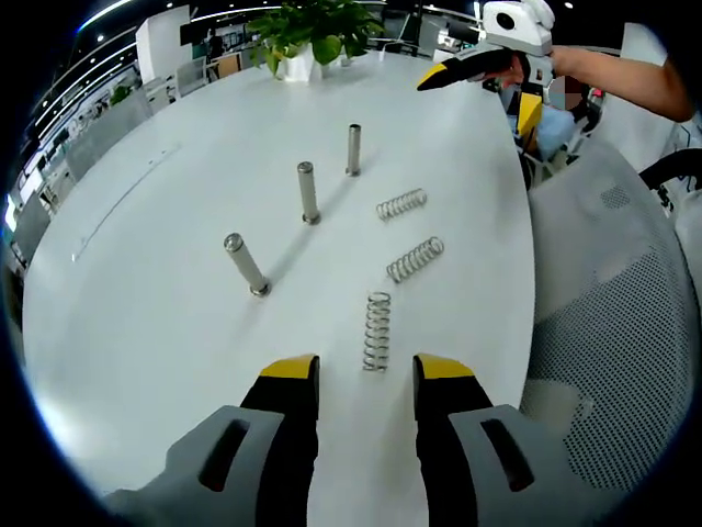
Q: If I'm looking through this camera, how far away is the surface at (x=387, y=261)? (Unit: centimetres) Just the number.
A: 18.6
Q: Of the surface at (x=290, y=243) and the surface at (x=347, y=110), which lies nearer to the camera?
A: surface at (x=290, y=243)
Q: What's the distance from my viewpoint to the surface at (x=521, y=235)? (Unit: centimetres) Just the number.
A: 21.6
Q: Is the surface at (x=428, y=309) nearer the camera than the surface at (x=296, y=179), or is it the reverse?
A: surface at (x=428, y=309)
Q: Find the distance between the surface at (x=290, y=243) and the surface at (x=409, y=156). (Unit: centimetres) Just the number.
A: 19.3
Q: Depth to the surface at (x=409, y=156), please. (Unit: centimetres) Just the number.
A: 27.8
